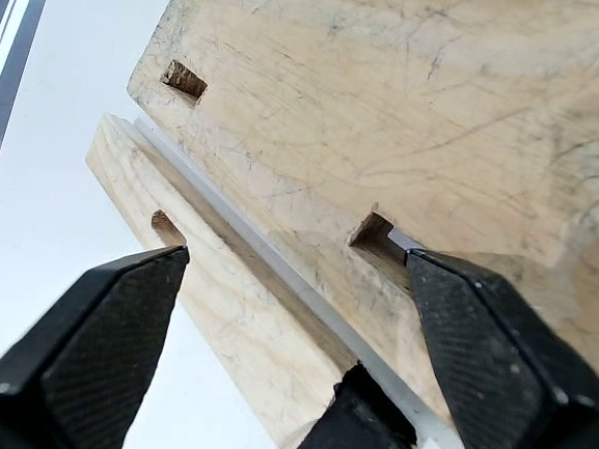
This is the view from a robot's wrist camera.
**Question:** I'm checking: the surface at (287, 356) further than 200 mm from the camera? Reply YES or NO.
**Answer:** NO

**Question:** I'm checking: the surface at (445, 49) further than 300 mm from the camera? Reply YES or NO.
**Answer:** NO

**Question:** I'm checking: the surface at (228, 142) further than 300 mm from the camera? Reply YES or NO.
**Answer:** NO

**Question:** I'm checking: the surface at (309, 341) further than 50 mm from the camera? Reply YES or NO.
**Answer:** YES

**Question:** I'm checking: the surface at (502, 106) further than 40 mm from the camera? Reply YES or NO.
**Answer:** YES

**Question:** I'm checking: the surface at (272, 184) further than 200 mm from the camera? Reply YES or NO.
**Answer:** NO

